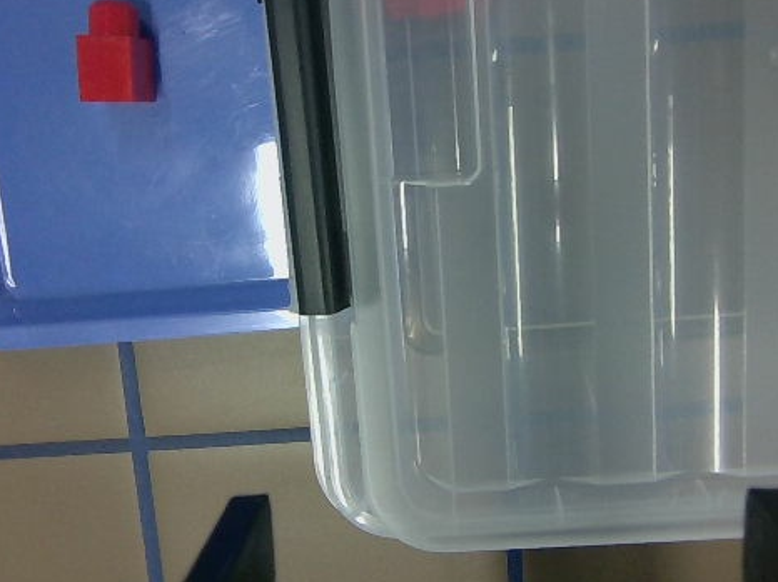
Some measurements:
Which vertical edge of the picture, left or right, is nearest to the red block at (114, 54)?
left
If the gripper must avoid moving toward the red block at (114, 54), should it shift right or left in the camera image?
right
